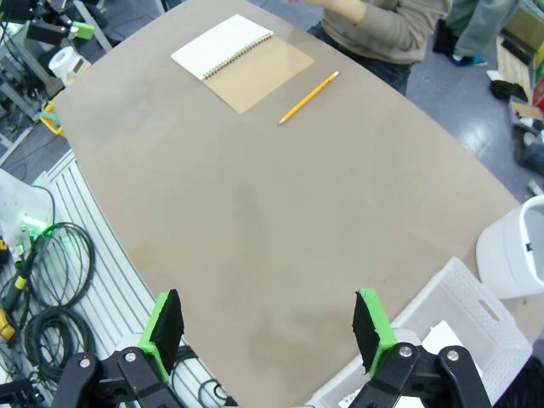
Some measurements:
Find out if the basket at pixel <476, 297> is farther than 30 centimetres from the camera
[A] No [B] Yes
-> [B]
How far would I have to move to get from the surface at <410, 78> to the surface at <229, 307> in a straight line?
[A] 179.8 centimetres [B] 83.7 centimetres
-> [A]
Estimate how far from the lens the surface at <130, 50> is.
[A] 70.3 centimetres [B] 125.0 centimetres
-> [A]
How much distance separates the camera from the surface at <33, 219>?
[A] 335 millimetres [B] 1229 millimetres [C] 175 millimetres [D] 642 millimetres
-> [D]
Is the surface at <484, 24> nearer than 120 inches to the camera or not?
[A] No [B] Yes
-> [B]
